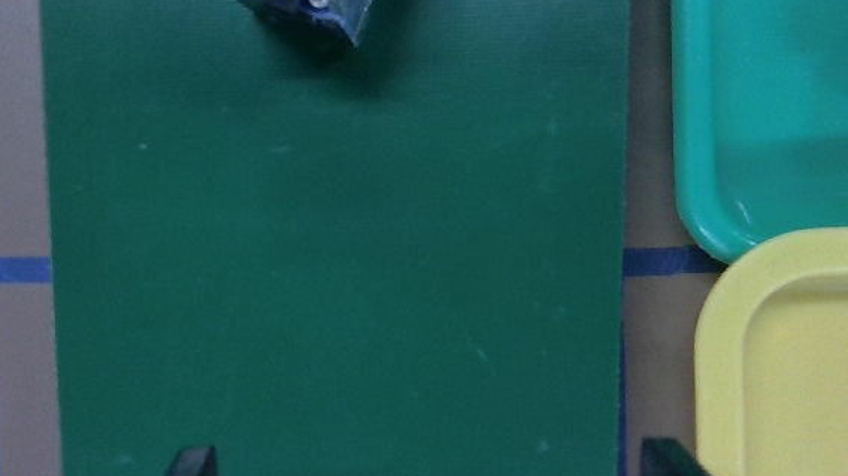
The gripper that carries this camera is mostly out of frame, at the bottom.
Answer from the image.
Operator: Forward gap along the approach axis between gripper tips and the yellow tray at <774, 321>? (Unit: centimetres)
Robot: 7.7 cm
